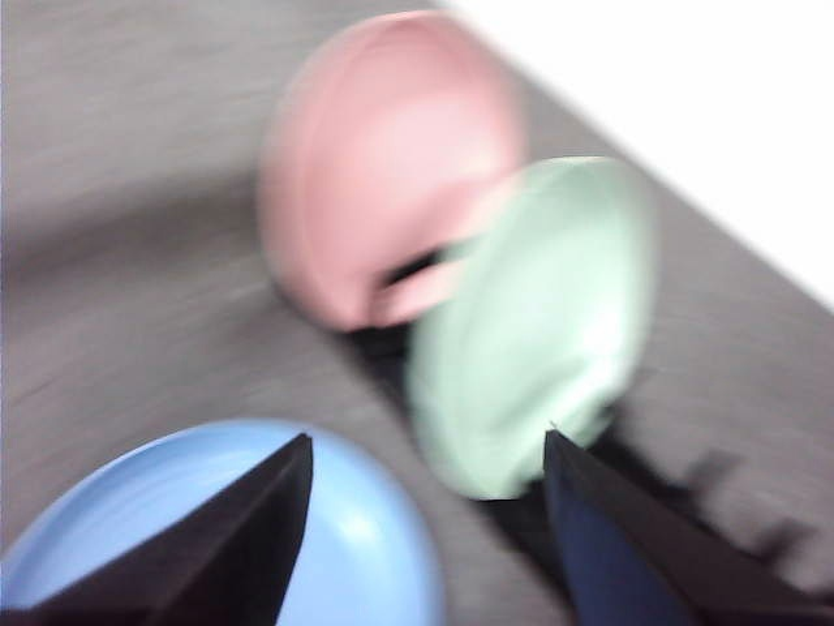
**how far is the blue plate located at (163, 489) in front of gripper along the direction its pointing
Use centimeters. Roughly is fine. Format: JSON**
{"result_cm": 16}

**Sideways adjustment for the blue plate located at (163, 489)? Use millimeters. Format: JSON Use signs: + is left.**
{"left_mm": 143}

